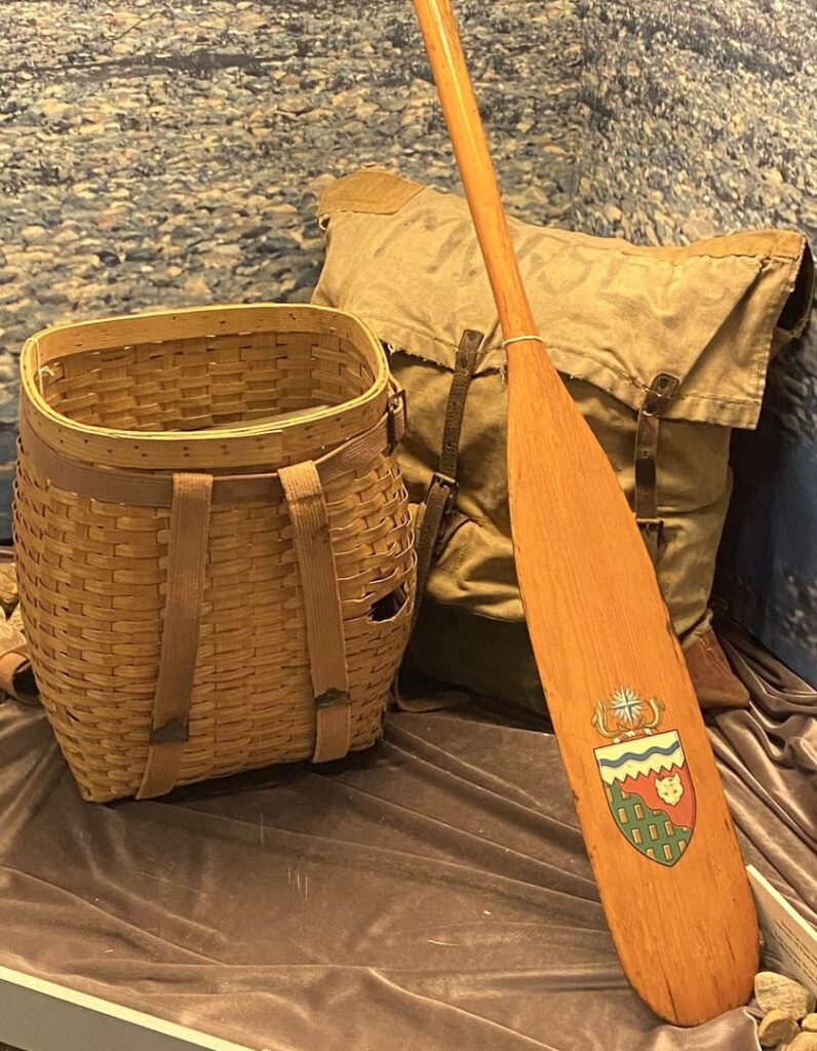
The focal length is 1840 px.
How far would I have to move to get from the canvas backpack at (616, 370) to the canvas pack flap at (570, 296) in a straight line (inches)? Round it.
Approx. 4 inches.
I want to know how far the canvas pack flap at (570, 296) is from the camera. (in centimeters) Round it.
Approx. 188 centimeters.
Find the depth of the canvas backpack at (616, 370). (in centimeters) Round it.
Approx. 184 centimeters.
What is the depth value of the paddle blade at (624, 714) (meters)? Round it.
Approx. 1.69 meters.
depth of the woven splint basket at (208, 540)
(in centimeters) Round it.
Approx. 168 centimeters.
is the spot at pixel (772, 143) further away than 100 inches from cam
No.
